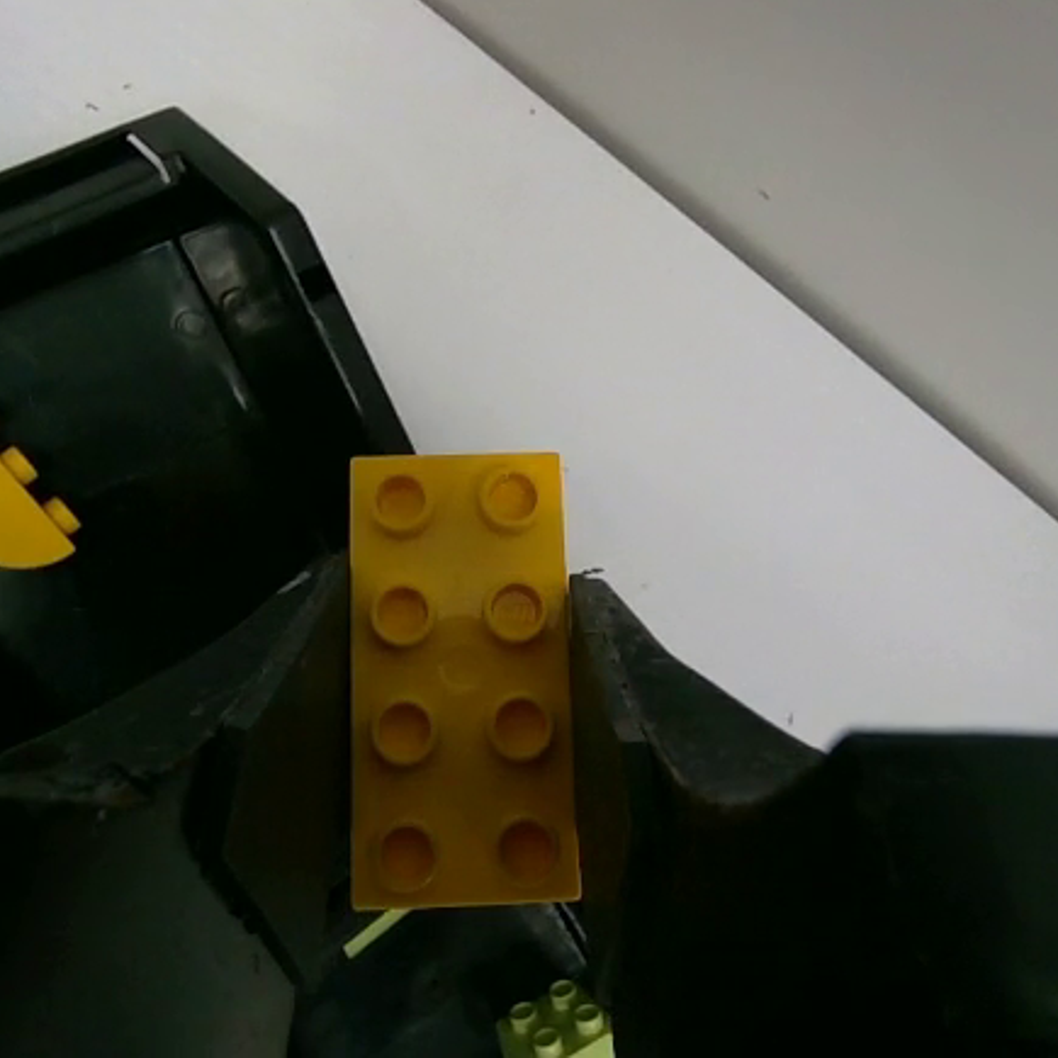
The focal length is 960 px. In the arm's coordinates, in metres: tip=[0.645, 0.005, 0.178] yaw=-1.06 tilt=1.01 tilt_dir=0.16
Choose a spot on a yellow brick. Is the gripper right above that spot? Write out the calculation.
Yellow brick: pixel (460, 699)
Spot straight below the gripper: (462, 589)
Offset right in the picture ≈ -0.008 m
Offset up in the picture ≈ -0.014 m
Picture right, in the arm's axes = (cos(yaw), sin(yaw)) = (cos(-1.06), sin(-1.06)) = (0.489, -0.872)
Picture up, in the arm's axes = (-sin(yaw), cos(yaw)) = (0.872, 0.489)
Move = offset right · picture right + offset up · picture up = -0.008 · (0.489, -0.872) + (-0.014) · (0.872, 0.489) = (-0.016, 0.000) m
Goal = tip + move = (0.645, 0.005) + (-0.016, 0.000) = (0.629, 0.005) m
Distance to move = √((-0.016)² + 0.000²) = 0.016 m
Lined up (within 0.02 m)? 0.016 < 0.02, so yes
